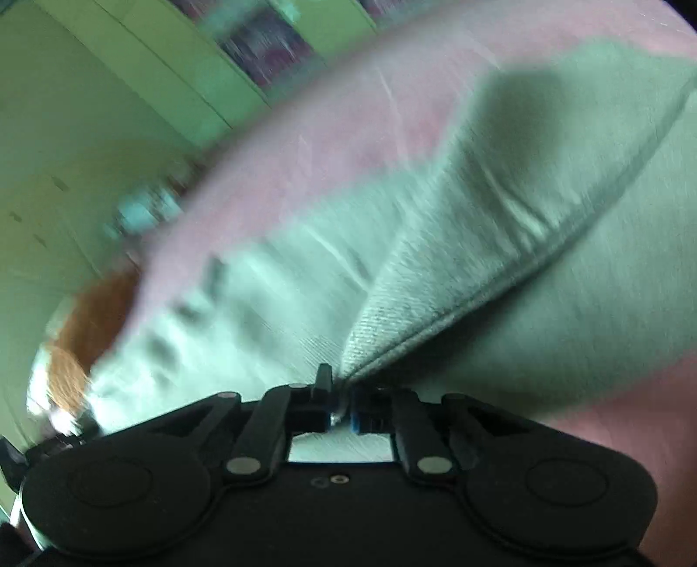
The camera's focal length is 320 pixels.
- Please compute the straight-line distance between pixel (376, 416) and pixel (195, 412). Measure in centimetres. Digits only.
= 5.4
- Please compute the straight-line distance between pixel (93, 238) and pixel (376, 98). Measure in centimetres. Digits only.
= 128.0
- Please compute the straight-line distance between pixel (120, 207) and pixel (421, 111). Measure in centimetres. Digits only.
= 107.8
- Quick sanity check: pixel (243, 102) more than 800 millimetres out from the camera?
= Yes.
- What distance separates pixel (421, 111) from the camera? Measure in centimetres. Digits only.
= 29.0
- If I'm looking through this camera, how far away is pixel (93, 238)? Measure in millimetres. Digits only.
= 1054
